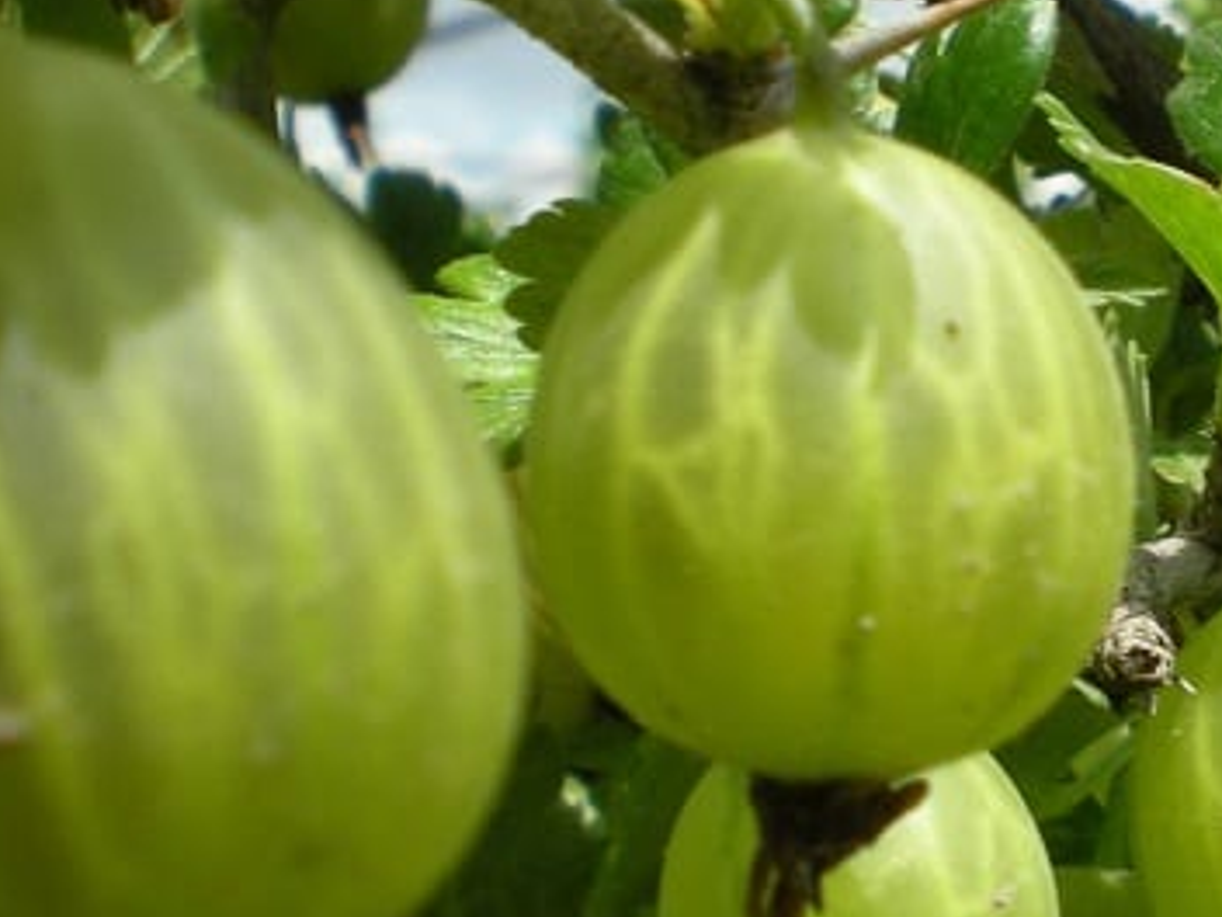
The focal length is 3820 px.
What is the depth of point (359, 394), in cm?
11.0
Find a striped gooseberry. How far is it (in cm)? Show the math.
Location: (831, 460)
Endpoints: (775, 133), (873, 772)
Size in the image = sqrt((873 - 775)**2 + (772 - 133)**2) = 646 px
Real size ~ 2.1 cm
Distance from the camera = focal length * real size / size in the image = 3820 * 2.1 / 646 = 12.4 cm
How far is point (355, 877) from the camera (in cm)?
11.0
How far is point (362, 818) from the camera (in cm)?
10.9
